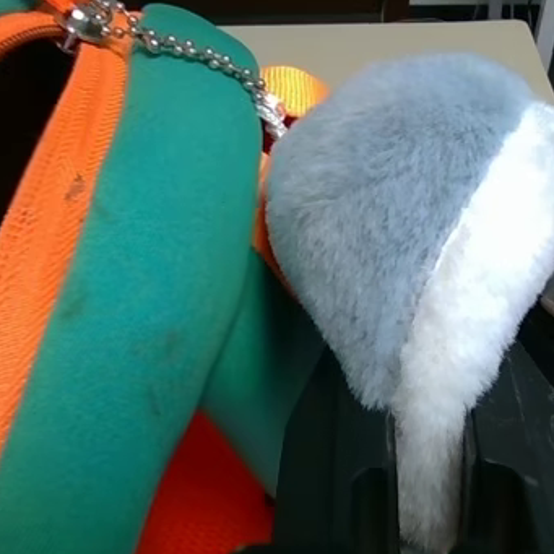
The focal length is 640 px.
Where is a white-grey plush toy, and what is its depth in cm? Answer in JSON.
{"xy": [416, 220], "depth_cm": 8.8}
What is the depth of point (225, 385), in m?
0.11
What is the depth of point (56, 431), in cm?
8.8
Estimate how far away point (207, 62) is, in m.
0.14
